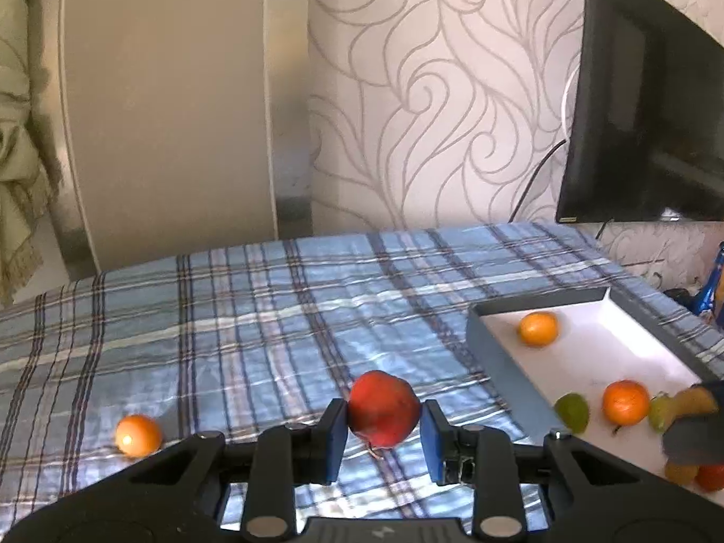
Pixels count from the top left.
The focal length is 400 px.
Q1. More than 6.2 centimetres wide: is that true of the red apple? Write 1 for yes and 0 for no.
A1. 0

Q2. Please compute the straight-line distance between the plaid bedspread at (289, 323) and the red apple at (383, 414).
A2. approximately 24.6 centimetres

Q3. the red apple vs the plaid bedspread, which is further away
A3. the plaid bedspread

